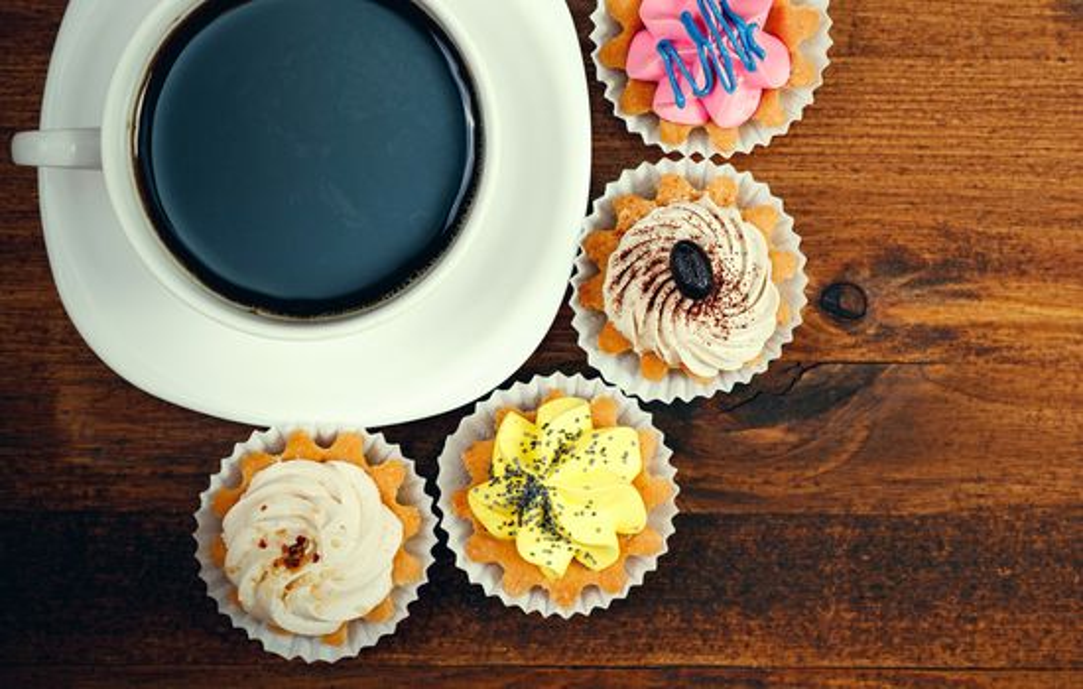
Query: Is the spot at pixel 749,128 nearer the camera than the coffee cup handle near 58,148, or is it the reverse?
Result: I'd say the coffee cup handle near 58,148.
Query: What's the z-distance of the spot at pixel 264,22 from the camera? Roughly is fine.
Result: Close to 39 centimetres.
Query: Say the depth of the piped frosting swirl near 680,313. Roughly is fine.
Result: It's about 45 centimetres away.
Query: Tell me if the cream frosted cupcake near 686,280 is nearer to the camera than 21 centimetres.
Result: nope
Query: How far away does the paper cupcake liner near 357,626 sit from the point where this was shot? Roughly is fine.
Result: Roughly 45 centimetres from the viewpoint.
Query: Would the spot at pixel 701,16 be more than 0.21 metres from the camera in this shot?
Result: yep
